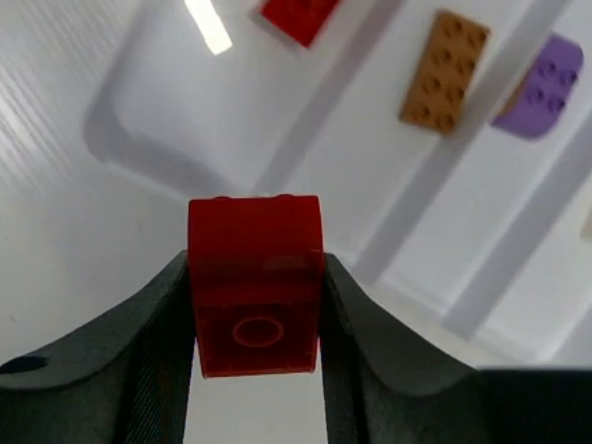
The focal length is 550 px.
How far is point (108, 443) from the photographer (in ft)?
0.229

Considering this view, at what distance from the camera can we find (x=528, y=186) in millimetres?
347

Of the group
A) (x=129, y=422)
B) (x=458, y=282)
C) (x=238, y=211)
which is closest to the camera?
(x=129, y=422)

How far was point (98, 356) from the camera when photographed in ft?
0.258

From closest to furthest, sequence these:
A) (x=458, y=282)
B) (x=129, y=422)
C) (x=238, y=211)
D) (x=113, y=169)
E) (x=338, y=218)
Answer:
(x=129, y=422)
(x=238, y=211)
(x=113, y=169)
(x=338, y=218)
(x=458, y=282)

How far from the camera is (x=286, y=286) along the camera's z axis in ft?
0.445

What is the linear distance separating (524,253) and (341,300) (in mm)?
293

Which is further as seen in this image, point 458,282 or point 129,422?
point 458,282

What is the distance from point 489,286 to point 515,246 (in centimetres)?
3.2

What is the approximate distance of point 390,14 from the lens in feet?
0.949

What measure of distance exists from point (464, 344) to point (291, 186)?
0.565ft

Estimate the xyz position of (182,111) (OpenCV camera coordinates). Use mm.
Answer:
(-59, -58, 280)

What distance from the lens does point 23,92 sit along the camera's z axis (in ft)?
0.853

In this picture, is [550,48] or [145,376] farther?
[550,48]

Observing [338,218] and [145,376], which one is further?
[338,218]

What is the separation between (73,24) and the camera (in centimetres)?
25.5

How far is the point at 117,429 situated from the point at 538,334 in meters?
0.377

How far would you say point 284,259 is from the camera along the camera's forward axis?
132 millimetres

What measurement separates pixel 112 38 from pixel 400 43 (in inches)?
5.95

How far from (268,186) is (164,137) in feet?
0.207

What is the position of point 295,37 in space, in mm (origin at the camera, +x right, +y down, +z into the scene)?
(0, -89, 259)

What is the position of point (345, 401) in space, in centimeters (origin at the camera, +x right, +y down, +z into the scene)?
(0.8, 2.8, 8.6)

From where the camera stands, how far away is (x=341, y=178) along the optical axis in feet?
1.030
